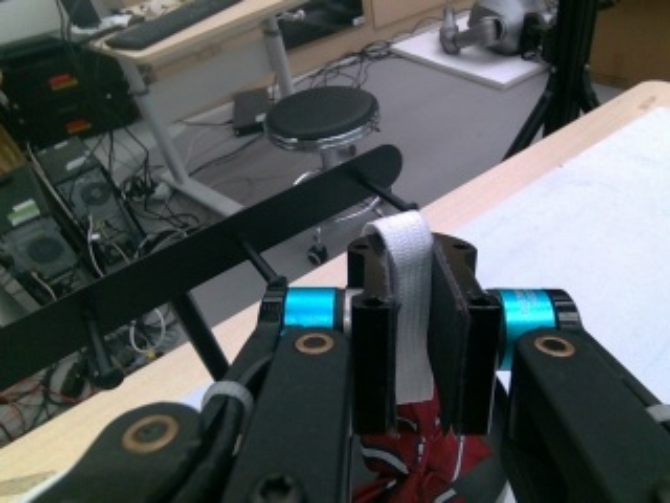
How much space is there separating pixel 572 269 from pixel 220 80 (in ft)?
5.55

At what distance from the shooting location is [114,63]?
2.36m

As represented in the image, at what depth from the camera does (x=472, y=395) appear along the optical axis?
0.261 ft

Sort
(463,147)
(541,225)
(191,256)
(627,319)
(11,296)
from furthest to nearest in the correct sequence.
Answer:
(463,147), (11,296), (541,225), (627,319), (191,256)

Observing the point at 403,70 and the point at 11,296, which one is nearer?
the point at 11,296

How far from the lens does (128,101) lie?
249.0 centimetres

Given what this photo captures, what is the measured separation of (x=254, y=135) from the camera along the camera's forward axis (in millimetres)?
2181

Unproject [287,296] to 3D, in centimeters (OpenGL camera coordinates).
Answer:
(-0.9, -0.9, -8.9)

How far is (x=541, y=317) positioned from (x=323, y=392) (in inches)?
1.65

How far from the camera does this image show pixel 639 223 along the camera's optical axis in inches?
16.26

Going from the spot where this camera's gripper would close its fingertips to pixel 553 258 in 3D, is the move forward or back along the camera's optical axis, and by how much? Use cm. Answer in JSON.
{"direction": "forward", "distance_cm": 28.9}

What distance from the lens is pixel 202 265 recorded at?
0.653 ft

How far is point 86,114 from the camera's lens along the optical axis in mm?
2418

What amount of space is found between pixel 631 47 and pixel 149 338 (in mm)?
2130

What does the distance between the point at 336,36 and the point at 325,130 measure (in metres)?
1.78

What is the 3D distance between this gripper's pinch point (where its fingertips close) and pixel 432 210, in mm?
415

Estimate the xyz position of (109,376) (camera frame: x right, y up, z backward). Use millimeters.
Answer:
(-74, -41, -154)

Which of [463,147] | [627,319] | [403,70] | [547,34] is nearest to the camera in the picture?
[627,319]

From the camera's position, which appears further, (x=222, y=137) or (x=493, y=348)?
(x=222, y=137)

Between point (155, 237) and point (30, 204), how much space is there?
16.78 inches

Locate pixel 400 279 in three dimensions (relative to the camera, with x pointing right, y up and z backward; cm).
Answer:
(1.5, -0.6, -10.0)

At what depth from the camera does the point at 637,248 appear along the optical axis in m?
0.39

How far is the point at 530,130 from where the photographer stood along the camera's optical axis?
1.44 metres

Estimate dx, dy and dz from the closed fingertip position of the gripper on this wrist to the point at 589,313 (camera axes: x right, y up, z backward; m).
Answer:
(0.188, -0.042, -0.240)

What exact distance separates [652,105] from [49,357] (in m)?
0.73

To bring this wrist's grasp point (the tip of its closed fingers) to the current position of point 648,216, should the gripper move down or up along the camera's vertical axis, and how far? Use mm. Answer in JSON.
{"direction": "up", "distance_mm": 41}
